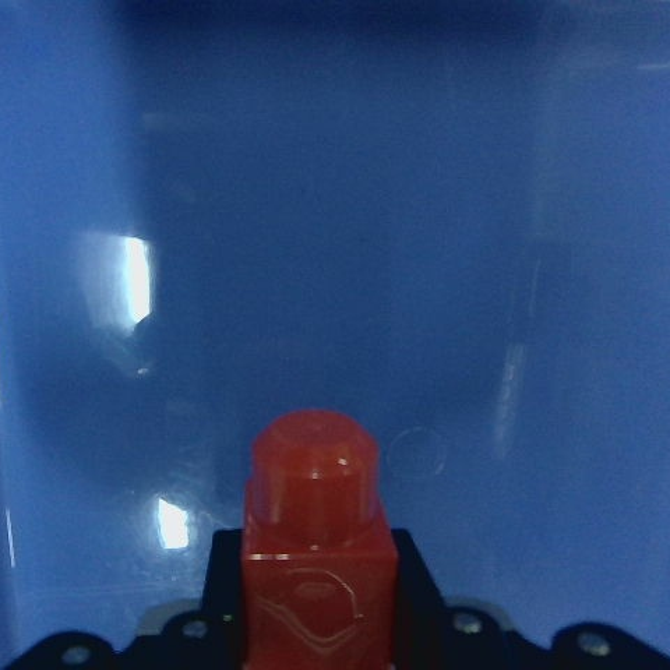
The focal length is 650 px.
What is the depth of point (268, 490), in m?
0.13
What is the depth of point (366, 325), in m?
0.16
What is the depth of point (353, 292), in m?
0.16
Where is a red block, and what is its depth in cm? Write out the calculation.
Location: (317, 552)
Edge pixels: (244, 540), (391, 540)
Size in pixels = 391 - 244 = 147 px
Actual size ≈ 3.0 cm
Depth = focal length * actual size / size in pixels = 650 * 3.0 / 147 = 13.3 cm
